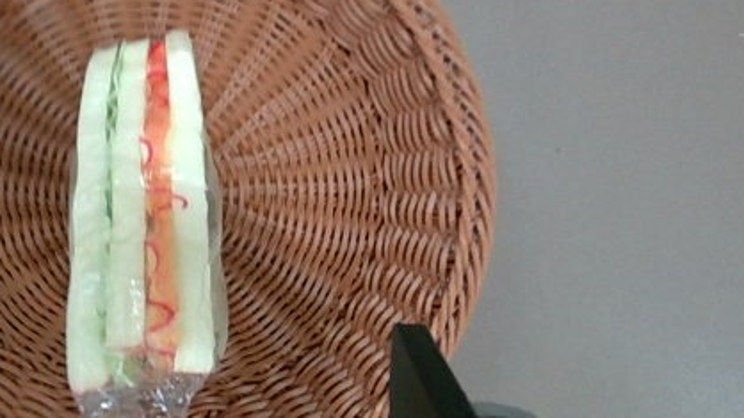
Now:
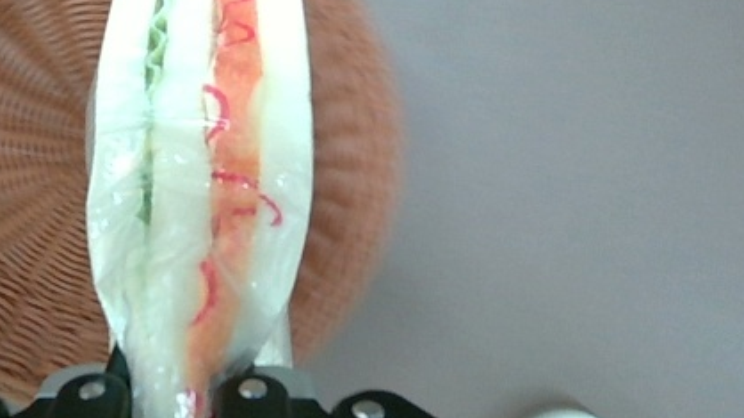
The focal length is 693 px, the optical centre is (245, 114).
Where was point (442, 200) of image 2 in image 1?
[510, 262]
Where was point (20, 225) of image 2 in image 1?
[25, 285]
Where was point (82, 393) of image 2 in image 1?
on the gripper
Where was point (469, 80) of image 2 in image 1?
[546, 131]
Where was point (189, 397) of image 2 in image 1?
moved
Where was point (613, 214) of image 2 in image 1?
[688, 281]
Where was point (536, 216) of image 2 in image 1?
[609, 282]
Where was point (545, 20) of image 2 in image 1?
[630, 68]
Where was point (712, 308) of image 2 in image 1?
out of view
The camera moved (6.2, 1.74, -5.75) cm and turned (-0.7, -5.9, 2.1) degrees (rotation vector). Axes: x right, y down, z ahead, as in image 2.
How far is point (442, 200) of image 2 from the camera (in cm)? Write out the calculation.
Same point in image 1: (510, 262)
Lens distortion: small
With the camera's turn undone = (510, 262) rotated by (0.7, 5.9, -2.1) degrees = (600, 248)
Parallax in x = 600 − 442 = 158 px
Pixels from centre = 600 − 245 = 355 px
Depth = (focal length × move right − pixels from centre × move ahead) ÷ parallax = (693 × 6.2 − 355 × (-5.75)) ÷ 158 = (4296.6 − (-2041.25)) ÷ 158 = 6337.85 ÷ 158 = 40.1 cm
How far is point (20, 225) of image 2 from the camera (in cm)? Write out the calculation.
Same point in image 1: (25, 285)
Lens distortion: small
With the camera's turn undone = (25, 285) rotated by (0.7, 5.9, -2.1) degrees = (108, 278)
Parallax in x = 108 − 20 = 88 px
Pixels from centre = 108 − 245 = -137 px
Depth = (focal length × move right − pixels from centre × move ahead) ÷ parallax = (693 × 6.2 − (-137) × (-5.75)) ÷ 88 = (4296.6 − 787.75) ÷ 88 = 3508.85 ÷ 88 = 39.9 cm
